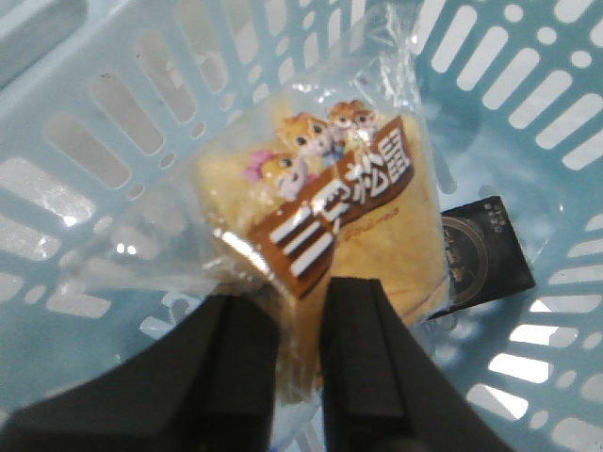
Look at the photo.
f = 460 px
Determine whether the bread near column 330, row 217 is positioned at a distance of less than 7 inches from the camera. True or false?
True
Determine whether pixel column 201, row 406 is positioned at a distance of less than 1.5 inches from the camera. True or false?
False
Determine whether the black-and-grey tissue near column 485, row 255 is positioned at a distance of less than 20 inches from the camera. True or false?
True
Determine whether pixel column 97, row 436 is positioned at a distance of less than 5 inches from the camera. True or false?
True
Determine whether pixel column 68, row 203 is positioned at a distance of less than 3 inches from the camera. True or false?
False
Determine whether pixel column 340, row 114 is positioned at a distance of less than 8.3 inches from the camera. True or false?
True
